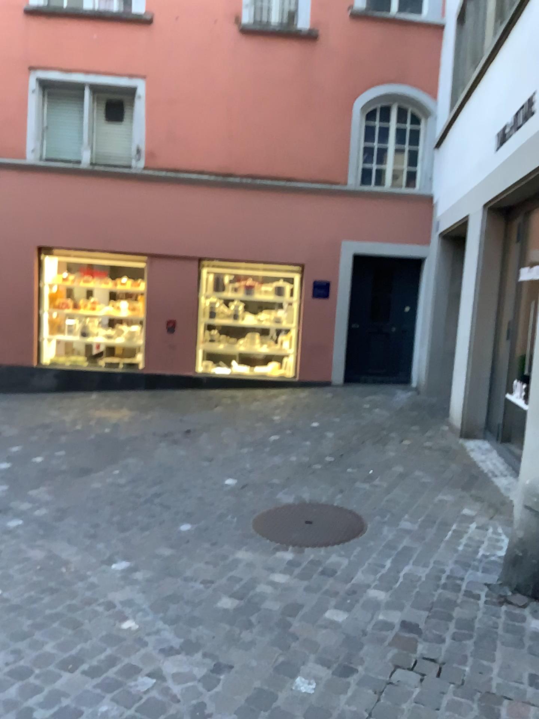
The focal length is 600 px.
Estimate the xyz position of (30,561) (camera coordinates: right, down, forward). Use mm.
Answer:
(-1293, 1144, 3268)

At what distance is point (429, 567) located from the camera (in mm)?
3188

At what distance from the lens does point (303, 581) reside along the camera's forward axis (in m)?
3.03

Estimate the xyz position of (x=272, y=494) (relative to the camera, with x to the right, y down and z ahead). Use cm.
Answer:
(3, 105, 443)

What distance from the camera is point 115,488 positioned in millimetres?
4523

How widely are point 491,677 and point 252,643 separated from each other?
93cm

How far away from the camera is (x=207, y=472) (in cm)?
498

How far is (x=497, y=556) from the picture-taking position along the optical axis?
11.0 feet

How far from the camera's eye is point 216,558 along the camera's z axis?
330cm

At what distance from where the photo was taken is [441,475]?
16.2ft

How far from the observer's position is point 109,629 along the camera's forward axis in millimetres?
2549

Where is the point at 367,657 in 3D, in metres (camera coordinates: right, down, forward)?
(0.39, 1.21, 2.37)

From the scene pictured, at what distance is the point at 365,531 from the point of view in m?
3.70

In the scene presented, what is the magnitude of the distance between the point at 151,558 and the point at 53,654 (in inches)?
38.6
